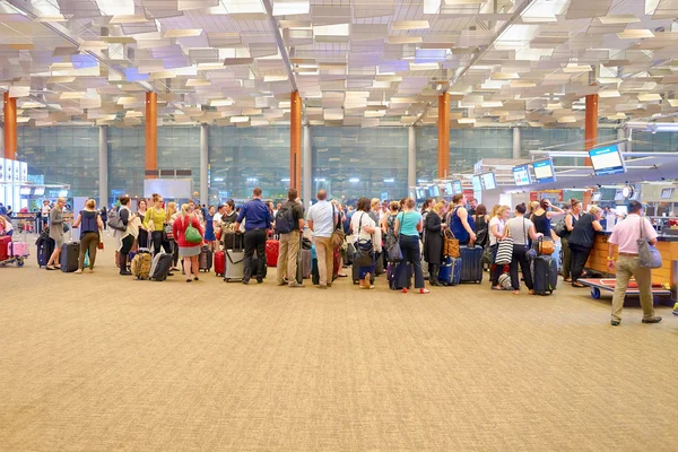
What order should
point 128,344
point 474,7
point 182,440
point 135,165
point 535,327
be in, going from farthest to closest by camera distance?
1. point 135,165
2. point 474,7
3. point 535,327
4. point 128,344
5. point 182,440

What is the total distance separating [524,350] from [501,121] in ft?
93.9

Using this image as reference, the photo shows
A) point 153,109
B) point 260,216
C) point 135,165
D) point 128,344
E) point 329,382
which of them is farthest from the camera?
point 135,165

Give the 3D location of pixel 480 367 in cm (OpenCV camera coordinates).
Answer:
(116, 116, 502)

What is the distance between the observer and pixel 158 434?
3.44 m

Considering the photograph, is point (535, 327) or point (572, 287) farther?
point (572, 287)

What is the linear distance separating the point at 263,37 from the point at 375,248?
9.87 m

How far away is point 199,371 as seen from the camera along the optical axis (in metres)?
4.82

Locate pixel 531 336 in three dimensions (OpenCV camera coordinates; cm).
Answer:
(201, 115, 639)

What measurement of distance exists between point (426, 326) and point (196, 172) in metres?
32.3

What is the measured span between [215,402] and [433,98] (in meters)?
24.7

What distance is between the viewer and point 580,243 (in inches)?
433

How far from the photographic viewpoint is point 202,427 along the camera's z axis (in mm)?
3561

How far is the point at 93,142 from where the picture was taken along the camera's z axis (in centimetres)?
3756

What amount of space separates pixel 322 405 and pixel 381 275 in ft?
28.5

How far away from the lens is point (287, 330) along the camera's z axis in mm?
6547

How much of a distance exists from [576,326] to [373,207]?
601 cm

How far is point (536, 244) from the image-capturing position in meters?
11.5

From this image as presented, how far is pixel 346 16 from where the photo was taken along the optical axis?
48.8 ft

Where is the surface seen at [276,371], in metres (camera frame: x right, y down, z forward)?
(-0.50, 1.15, 4.84)

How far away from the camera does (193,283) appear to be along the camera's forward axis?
35.6 ft

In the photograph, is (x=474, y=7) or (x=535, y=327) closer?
(x=535, y=327)

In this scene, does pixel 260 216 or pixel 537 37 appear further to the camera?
pixel 537 37
